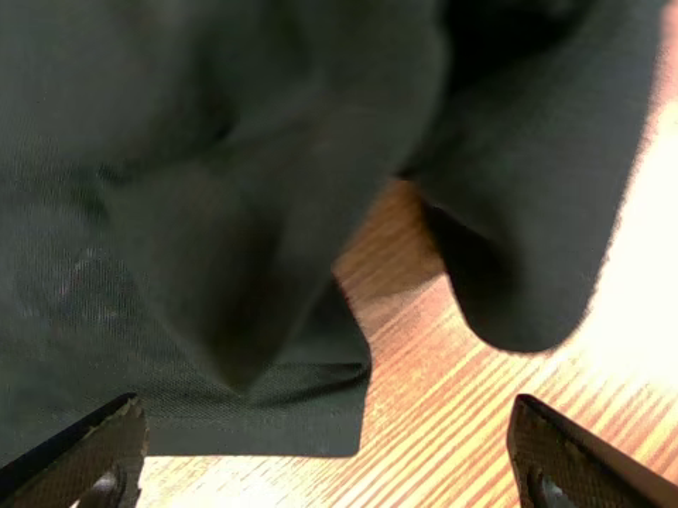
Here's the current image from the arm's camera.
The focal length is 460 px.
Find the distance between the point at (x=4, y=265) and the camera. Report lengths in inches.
5.3 inches

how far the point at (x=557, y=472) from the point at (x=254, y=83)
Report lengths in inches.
5.4 inches

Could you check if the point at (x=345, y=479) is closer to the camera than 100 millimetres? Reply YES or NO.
NO

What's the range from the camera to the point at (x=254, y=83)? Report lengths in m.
0.153 metres

